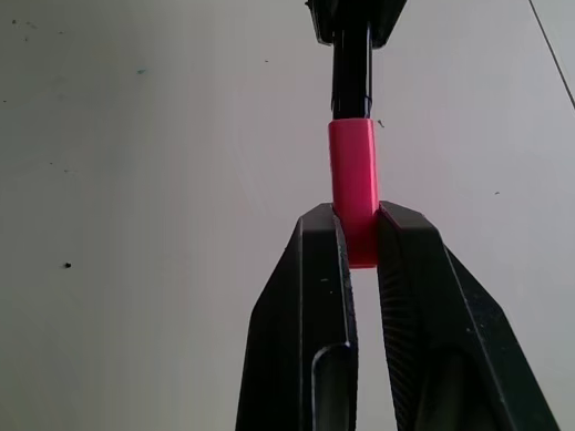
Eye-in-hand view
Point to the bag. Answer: no bag in this image
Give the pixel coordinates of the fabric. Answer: not found
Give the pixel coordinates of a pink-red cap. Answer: <353, 185>
